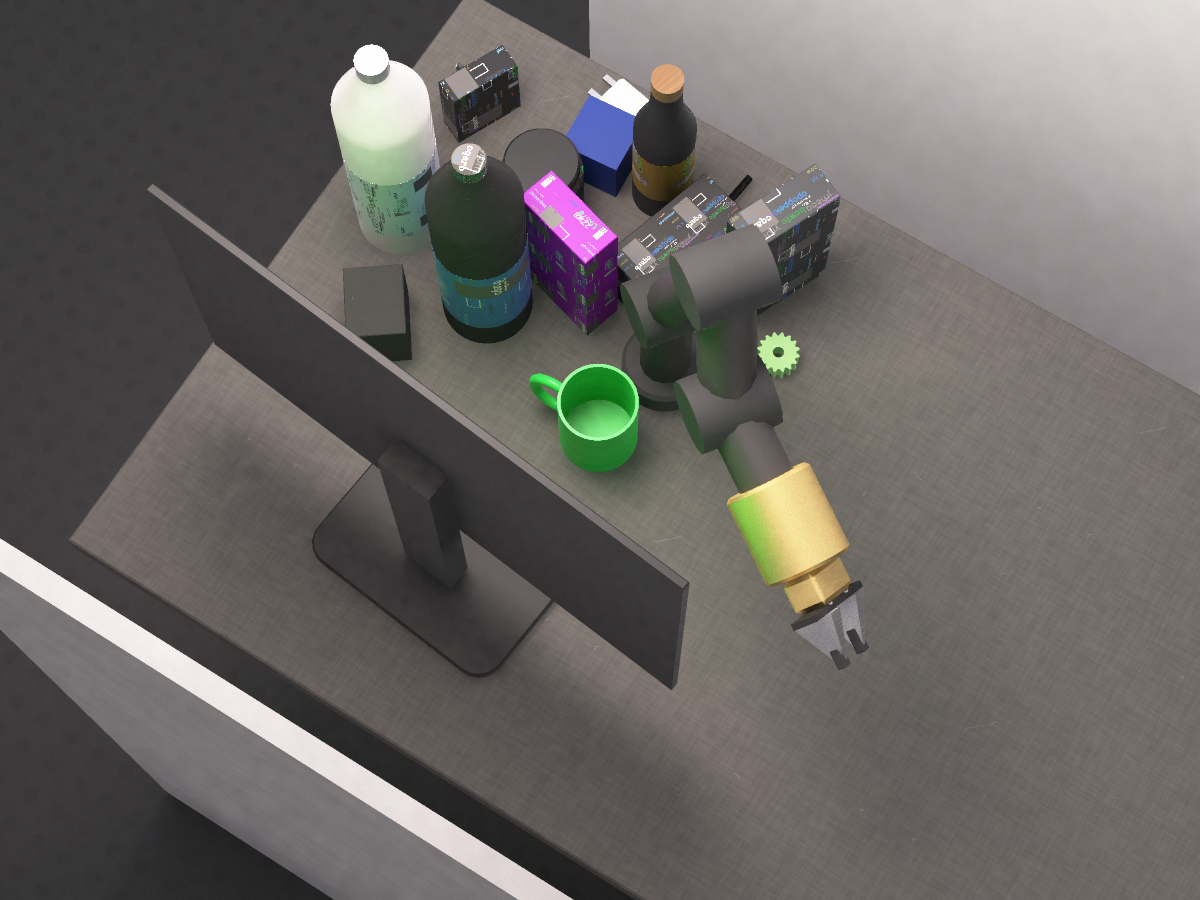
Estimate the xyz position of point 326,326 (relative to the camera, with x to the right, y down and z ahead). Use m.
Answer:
(-0.208, -0.094, 1.707)

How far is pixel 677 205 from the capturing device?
2.141 m

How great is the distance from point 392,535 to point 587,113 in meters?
0.456

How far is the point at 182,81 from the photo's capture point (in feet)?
10.646

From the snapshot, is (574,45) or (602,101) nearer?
(602,101)

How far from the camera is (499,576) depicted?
2.093 metres

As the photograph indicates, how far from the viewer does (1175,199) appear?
2372 millimetres

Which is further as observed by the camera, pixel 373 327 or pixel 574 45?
pixel 574 45

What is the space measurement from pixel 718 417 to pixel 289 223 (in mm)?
1529

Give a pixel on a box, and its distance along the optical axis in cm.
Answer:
(379, 308), 211.6 cm

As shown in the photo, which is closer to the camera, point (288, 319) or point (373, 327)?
point (288, 319)

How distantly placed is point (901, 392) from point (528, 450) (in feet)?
1.193

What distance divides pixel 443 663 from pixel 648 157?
0.510m

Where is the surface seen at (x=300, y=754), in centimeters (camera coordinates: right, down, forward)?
(-21.1, 21.4, 157.8)

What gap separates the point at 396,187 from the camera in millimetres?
2070

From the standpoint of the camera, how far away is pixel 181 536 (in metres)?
2.117

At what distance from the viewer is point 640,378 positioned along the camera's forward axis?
83.85 inches

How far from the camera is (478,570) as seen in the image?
6.873 feet
